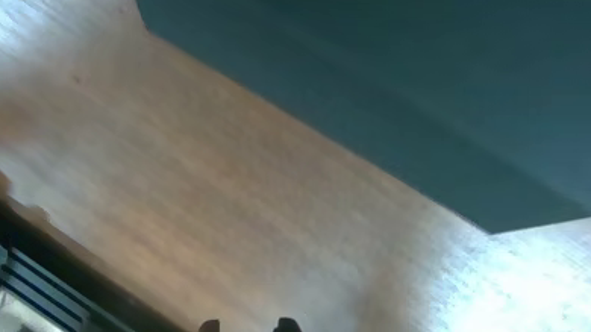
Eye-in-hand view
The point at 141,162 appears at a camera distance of 32.7 cm.
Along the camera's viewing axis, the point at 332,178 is 29.2 cm out.
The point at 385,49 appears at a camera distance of 17.6 cm.
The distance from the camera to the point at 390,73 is 17.9 cm.
